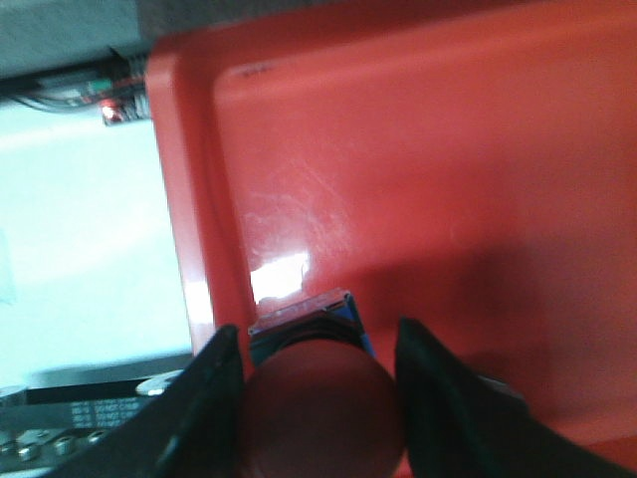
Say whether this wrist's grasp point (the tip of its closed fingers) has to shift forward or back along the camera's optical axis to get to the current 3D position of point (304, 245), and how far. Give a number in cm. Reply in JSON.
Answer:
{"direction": "forward", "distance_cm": 13.5}

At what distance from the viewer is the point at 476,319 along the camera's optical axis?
9.59 inches

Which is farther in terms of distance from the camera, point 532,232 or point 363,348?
point 532,232

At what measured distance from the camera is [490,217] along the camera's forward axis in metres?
0.25

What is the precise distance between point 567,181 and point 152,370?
0.769 feet

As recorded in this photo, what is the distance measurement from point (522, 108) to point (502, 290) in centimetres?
9.4

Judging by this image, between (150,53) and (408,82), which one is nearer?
(150,53)

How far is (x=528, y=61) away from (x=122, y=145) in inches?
8.59

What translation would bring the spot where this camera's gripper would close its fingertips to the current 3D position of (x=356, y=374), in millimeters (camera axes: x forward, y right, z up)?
(-22, 6, 3)

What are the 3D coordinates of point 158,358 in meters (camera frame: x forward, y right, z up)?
(0.258, -0.086, -0.068)

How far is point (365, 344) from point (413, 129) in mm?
161

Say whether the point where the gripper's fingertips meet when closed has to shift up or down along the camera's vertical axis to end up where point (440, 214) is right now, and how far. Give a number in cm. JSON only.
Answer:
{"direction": "up", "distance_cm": 3.9}

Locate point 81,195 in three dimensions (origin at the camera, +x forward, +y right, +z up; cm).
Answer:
(26.6, -13.0, 1.8)

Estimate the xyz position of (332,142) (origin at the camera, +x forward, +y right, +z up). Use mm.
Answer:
(256, 6, 45)

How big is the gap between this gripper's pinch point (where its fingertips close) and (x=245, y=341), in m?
0.13

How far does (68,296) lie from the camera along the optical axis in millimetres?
263

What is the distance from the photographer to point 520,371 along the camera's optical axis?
239mm

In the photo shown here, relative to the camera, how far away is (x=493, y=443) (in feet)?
0.22

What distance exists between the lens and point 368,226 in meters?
0.25

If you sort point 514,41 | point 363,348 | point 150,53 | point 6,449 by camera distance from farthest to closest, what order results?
1. point 514,41
2. point 150,53
3. point 6,449
4. point 363,348

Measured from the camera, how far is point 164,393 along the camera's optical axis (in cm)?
8.5

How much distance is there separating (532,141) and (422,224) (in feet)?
0.23

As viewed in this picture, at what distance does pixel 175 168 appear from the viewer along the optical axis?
23.2cm

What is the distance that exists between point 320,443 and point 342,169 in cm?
18.0

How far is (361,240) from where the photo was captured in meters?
0.25

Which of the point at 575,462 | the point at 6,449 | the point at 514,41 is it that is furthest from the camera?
the point at 514,41

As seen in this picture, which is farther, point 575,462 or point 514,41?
point 514,41
